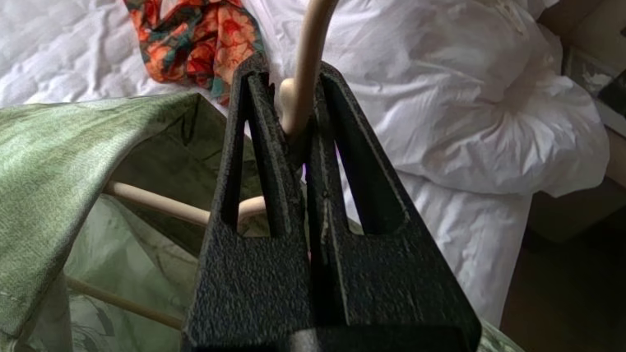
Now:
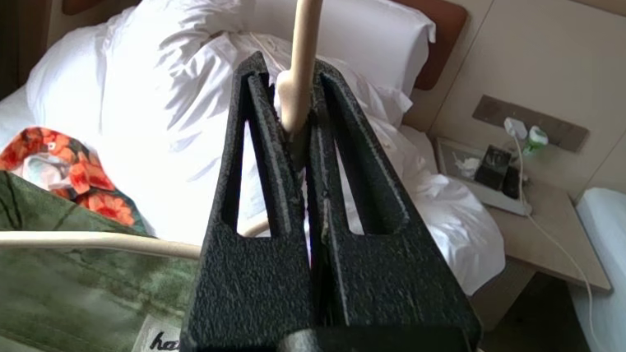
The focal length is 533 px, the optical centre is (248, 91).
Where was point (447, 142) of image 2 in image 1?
[580, 53]
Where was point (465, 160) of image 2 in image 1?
[594, 75]
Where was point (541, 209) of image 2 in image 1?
out of view
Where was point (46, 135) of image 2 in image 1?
out of view
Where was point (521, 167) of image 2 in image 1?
out of view
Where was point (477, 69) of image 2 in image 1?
out of view
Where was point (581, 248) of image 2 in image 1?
out of view
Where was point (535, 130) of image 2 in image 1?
out of view
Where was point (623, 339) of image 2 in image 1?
out of view
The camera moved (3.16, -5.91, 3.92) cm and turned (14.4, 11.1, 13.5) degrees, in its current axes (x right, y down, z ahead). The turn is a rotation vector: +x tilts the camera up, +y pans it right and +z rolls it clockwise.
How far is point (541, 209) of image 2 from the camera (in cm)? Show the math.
Match in image 1: out of view, so can't triangulate
Depth ~ 168.2 cm
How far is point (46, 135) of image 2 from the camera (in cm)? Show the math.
Match in image 1: out of view, so can't triangulate
Depth ~ 115.6 cm
